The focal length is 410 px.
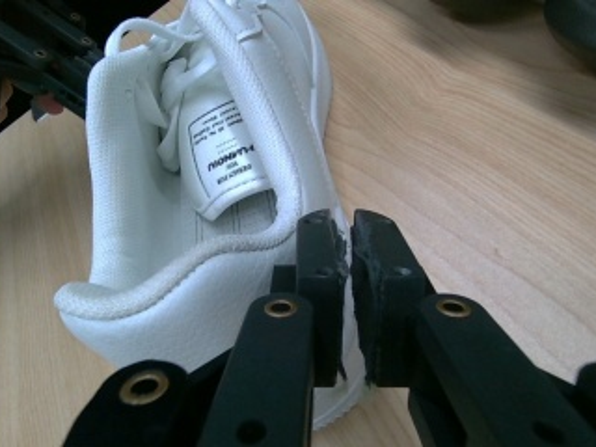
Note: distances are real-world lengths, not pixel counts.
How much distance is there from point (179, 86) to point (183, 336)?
13.3cm

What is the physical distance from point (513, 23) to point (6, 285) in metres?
0.35

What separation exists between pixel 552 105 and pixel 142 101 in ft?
0.61

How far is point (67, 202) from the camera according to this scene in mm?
300

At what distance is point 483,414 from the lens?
0.161 feet

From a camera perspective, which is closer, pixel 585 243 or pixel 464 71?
pixel 585 243

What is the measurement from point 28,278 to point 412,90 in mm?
270

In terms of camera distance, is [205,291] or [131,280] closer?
[205,291]

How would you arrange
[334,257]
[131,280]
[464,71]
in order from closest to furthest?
1. [334,257]
2. [131,280]
3. [464,71]

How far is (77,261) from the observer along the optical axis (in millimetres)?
261

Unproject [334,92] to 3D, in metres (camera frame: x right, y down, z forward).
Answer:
(0.022, -0.079, 0.244)

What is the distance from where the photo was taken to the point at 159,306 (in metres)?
0.10

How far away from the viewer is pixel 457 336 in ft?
0.21

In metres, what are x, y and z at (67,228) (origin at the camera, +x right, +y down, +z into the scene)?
(-0.159, 0.003, 0.284)

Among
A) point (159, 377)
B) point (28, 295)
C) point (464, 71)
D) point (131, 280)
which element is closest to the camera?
point (159, 377)

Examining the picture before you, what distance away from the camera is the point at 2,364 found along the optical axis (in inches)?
9.43

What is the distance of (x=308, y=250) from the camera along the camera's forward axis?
8.7 centimetres

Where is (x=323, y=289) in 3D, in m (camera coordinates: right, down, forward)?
(0.005, 0.013, 0.077)

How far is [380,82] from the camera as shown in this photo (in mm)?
233

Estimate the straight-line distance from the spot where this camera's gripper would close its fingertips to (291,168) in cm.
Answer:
3.6

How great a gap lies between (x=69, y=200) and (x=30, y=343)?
108mm

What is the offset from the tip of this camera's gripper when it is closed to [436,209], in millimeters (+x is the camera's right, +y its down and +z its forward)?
(49, -13, 65)

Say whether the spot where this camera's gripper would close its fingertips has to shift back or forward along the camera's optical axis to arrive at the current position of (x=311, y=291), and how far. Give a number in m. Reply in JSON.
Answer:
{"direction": "back", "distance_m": 0.035}

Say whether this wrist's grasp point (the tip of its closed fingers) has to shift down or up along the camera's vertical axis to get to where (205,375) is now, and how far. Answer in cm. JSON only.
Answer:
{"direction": "down", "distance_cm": 1.7}

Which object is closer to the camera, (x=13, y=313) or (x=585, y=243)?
(x=585, y=243)

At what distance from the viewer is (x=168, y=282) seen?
9.9 centimetres

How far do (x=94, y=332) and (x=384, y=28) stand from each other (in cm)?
24.2
